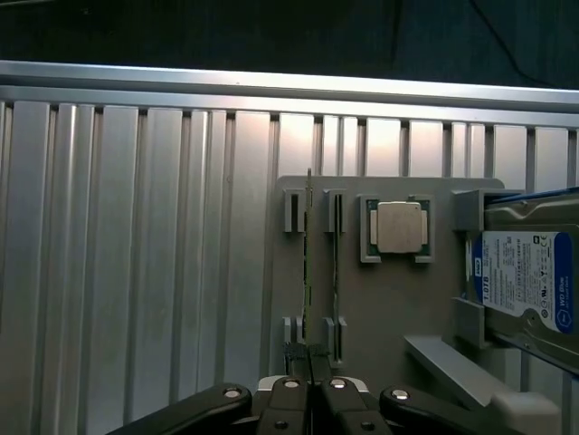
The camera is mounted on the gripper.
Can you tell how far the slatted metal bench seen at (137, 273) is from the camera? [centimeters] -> 31 cm
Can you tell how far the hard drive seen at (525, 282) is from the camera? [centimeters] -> 24 cm
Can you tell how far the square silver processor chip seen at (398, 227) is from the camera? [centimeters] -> 30 cm
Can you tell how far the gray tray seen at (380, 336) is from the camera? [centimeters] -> 31 cm
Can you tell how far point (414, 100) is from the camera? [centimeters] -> 33 cm
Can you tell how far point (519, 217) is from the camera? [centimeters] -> 24 cm
